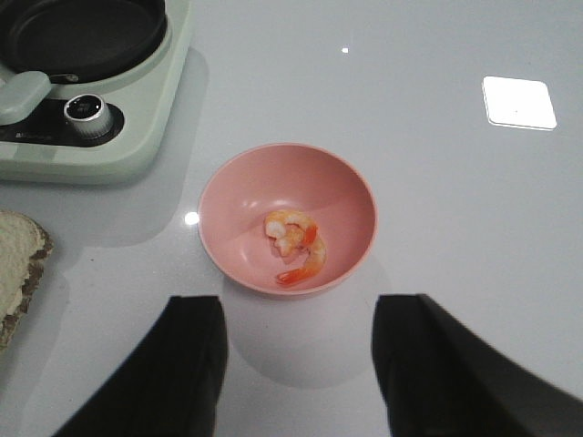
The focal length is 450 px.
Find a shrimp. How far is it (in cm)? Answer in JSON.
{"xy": [312, 266], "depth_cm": 35.5}
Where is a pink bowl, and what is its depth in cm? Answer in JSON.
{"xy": [268, 177], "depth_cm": 37.9}
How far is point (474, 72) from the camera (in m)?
0.518
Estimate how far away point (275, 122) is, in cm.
46.6
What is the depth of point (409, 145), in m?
0.453
